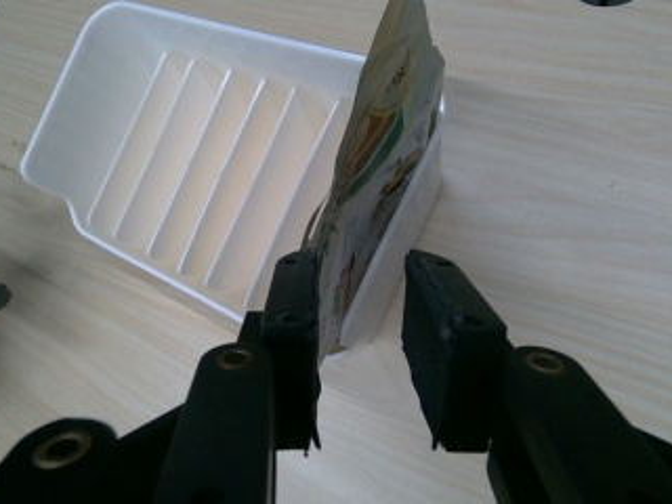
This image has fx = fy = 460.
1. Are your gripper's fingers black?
Yes, my gripper's fingers are black.
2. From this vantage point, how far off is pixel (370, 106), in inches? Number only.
5.4
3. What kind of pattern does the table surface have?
The table surface has a pale wood-grain pattern.
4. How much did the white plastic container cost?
I can't tell what the container cost from a photo.
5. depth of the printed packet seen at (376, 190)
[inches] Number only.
6.7
